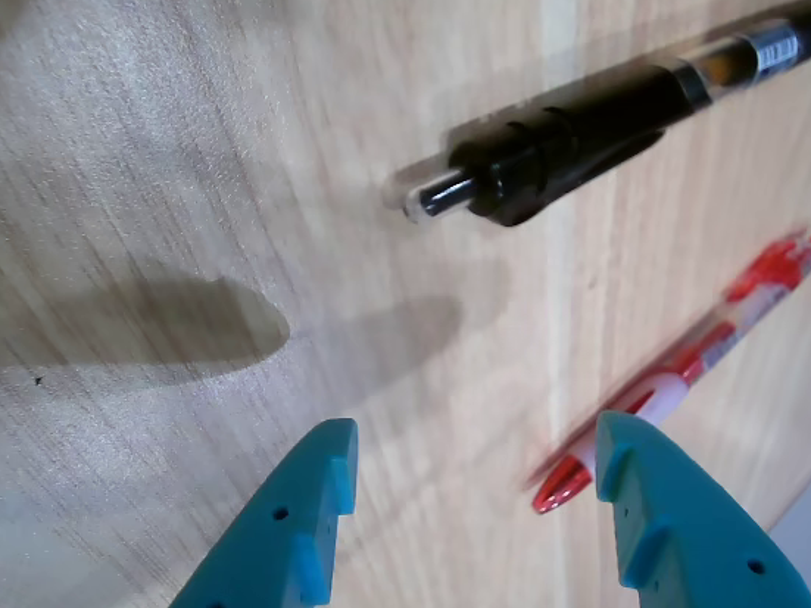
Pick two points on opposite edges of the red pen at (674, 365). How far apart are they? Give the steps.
Real span ≈ 1.9 cm
Endpoints: (662, 352), (692, 384)
Span in pixels = √((692 − 662)² + (384 − 352)²) = 44 px
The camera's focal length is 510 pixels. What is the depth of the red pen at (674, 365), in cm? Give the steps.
Depth = focal length × real span ÷ span in pixels = 510 × 1.9 ÷ 44 = 22.0 cm
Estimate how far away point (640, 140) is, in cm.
13.6
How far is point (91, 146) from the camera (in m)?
0.089
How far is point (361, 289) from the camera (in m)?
0.132
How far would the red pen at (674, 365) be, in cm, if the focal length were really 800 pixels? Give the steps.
Depth = focal length × real span ÷ span in pixels = 800 × 1.9 ÷ 44 = 34.5 cm
